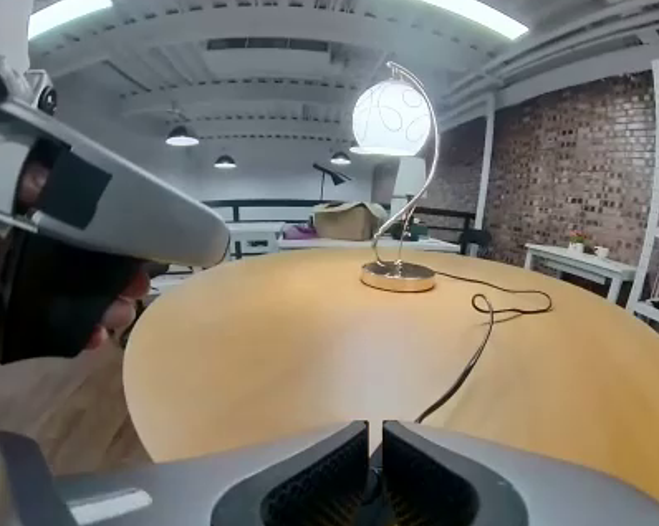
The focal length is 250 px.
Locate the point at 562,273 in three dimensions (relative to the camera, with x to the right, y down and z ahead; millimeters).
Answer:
(2086, 30, 1678)

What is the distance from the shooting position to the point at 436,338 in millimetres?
264

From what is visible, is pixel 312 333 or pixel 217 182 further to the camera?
pixel 217 182

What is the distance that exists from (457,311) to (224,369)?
32.2 cm

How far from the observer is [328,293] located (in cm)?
42.8

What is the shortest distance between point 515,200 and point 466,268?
8.129ft

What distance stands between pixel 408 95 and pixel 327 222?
721 mm

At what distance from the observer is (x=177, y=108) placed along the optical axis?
151.75 inches

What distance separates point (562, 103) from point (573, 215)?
45.44 inches

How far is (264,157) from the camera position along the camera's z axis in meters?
5.269

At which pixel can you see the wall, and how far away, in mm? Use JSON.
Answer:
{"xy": [568, 166], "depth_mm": 1625}

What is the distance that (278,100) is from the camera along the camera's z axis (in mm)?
3743

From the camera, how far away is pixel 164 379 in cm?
19.3

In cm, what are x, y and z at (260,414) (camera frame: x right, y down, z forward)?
(-5.3, 10.7, 16.0)

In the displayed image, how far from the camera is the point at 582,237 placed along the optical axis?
141.3cm

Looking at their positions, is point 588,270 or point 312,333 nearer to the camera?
point 312,333

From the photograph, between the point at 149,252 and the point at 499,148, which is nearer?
the point at 149,252

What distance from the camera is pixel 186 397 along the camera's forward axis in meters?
0.173
